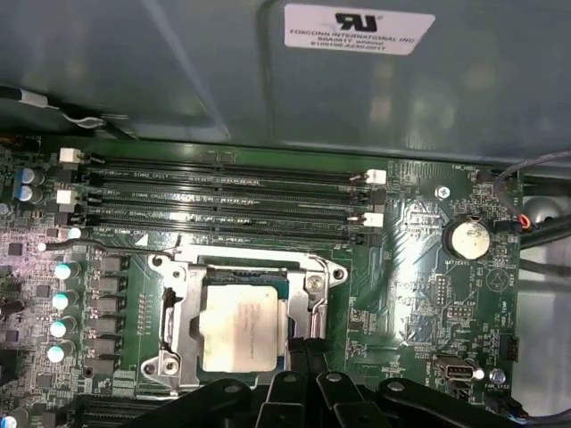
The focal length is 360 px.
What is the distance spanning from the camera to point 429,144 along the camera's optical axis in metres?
0.165

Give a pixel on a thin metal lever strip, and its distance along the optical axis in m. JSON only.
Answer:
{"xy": [315, 321], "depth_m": 0.178}

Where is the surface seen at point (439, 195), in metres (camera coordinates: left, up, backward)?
(-0.082, 0.012, -0.185)

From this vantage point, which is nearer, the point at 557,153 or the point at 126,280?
the point at 557,153

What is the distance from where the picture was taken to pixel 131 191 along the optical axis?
182 mm

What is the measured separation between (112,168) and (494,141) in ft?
0.596

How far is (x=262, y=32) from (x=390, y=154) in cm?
11.9

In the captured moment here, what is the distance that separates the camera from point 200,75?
10.5 centimetres

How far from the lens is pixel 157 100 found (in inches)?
5.39

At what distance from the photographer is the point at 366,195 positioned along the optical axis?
172mm

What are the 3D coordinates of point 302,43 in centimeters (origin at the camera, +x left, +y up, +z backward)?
(-0.5, 4.1, -8.3)

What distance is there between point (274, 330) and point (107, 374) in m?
0.091

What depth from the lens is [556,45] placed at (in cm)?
7.7

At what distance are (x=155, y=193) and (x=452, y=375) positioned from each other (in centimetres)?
17.5

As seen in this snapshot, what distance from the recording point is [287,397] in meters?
0.099

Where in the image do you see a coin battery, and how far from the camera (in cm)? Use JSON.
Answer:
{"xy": [467, 238], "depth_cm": 17.9}

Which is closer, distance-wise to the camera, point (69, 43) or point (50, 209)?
point (69, 43)

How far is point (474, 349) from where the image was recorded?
0.606 ft

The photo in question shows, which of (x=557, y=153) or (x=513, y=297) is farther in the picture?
(x=513, y=297)

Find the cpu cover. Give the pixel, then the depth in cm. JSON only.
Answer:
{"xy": [181, 303], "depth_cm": 17.6}
